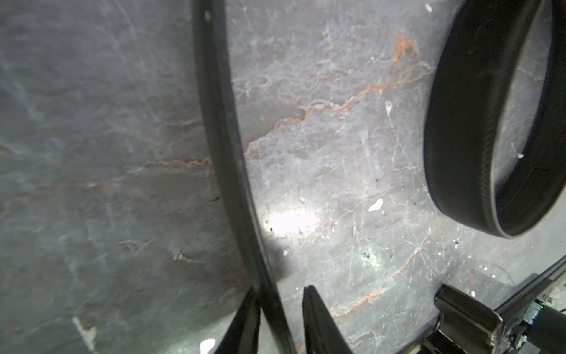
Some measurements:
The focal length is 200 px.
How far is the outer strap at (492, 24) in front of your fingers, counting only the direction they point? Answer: Close to 6.1 centimeters.
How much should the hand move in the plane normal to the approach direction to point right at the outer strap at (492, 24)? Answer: It's 10.8 centimeters to the right and 10.9 centimeters up.
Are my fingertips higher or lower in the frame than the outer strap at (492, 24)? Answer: The fingertips are lower in the frame.
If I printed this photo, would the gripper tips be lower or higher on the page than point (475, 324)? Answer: In the photo, the gripper tips appear higher than point (475, 324).
